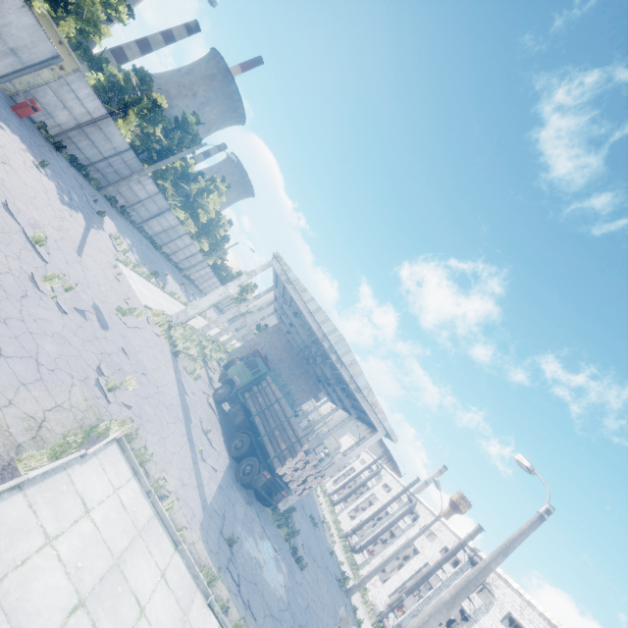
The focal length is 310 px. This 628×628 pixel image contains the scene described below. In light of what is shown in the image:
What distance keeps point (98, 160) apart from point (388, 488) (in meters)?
69.1

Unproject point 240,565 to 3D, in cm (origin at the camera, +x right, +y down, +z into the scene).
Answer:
(-236, 812, 1012)

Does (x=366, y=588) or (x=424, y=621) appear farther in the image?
(x=366, y=588)

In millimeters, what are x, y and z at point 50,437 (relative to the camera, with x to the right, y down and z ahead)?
(-4998, 2336, 5957)

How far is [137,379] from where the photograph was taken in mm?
11023

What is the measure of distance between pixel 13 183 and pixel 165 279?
18418mm

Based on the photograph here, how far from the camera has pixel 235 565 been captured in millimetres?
9734

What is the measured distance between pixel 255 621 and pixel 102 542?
20.0ft

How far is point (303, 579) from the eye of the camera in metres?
15.4

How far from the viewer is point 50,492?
17.3 feet

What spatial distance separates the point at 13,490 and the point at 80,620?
6.99 ft

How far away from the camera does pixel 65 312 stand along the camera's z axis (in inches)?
352

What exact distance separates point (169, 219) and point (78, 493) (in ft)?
105

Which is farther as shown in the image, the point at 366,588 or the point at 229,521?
the point at 366,588

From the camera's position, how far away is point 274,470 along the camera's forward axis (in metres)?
14.7

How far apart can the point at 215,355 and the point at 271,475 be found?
50.8 ft

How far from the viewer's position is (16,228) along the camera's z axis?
364 inches

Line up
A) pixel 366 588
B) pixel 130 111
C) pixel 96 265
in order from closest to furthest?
pixel 96 265, pixel 130 111, pixel 366 588

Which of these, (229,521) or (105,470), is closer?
(105,470)

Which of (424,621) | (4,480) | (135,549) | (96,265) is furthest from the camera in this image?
(96,265)

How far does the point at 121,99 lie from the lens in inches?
884

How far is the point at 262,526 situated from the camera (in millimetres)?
14289

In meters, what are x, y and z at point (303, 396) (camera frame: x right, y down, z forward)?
(-1.31, 10.54, 39.91)
